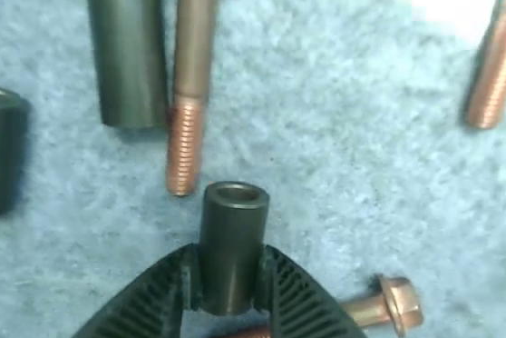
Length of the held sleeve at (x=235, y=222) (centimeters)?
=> 4cm.
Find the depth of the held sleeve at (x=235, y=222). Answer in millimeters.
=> 104mm.
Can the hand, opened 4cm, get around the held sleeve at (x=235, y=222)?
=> Yes.
